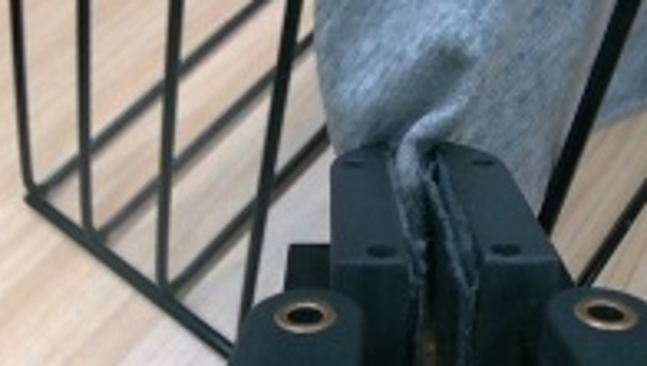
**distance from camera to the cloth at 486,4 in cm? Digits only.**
11.1

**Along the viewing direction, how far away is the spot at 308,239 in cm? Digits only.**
21.5

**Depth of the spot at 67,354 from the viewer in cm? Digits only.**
20.4

